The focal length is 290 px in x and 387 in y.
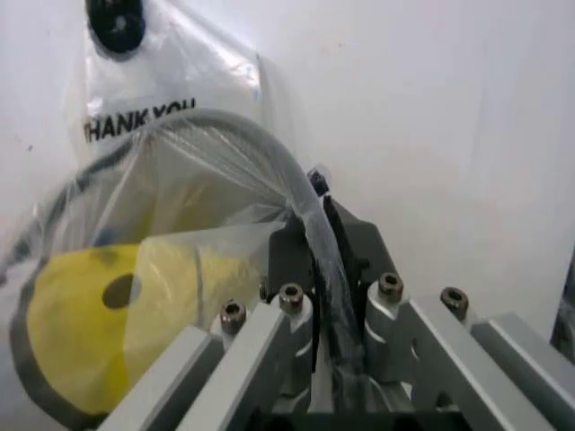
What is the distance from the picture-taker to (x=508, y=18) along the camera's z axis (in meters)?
0.288

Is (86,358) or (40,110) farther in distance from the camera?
(40,110)

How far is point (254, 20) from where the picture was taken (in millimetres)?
326

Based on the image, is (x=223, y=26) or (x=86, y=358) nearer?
(x=86, y=358)

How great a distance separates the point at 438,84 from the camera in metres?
0.319

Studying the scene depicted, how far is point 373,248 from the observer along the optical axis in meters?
0.103

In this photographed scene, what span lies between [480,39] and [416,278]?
9.11 inches

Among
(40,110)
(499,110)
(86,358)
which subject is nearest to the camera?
(86,358)

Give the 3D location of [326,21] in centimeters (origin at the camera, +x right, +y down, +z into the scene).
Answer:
(4.6, -16.0, 31.5)

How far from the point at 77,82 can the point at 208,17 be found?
7.76 inches

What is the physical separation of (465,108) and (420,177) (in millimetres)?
74

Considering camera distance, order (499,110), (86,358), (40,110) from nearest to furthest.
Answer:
(86,358) < (499,110) < (40,110)

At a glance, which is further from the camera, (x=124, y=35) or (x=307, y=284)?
(x=124, y=35)

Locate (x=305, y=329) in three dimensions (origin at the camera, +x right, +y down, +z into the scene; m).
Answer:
(0.006, 0.025, 0.084)

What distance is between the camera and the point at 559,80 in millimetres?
299

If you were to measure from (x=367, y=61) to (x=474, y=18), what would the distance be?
0.354 ft

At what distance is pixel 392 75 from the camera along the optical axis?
323 millimetres

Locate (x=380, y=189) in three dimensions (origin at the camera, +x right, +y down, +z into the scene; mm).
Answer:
(123, -26, 370)

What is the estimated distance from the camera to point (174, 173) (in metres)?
0.167

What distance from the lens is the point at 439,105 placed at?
326mm

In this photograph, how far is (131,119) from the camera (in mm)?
349

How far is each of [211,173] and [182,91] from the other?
0.222 metres
